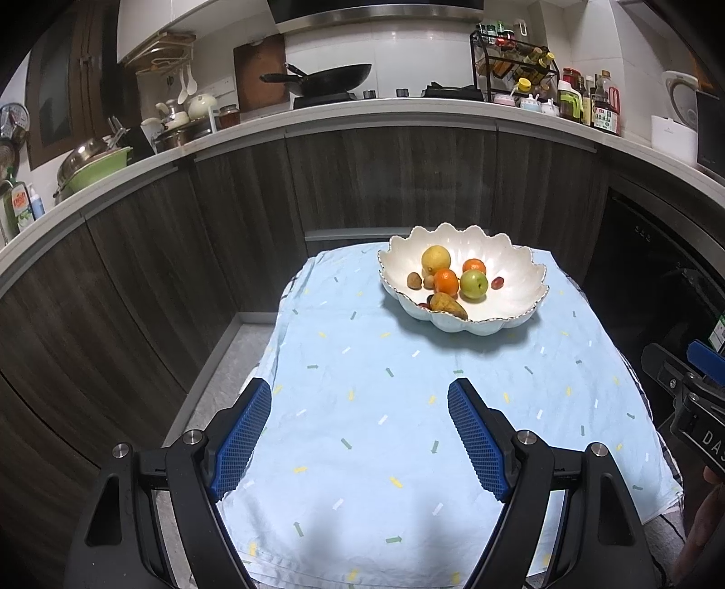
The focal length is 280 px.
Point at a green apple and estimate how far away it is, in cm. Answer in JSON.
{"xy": [473, 284], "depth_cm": 41.1}
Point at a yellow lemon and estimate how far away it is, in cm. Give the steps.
Pixel: (436, 259)
Edge pixels: (421, 264), (449, 253)
Apparent size = √((449 - 421)² + (264 - 253)²) = 30 px
Real size ≈ 5.3 cm
Depth = focal length × real size / apparent size = 280 × 5.3 / 30 = 49.5 cm
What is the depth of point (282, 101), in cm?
98.8
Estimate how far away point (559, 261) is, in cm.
77.3
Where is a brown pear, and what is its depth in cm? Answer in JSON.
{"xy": [446, 303], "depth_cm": 37.0}
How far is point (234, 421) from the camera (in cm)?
8.0
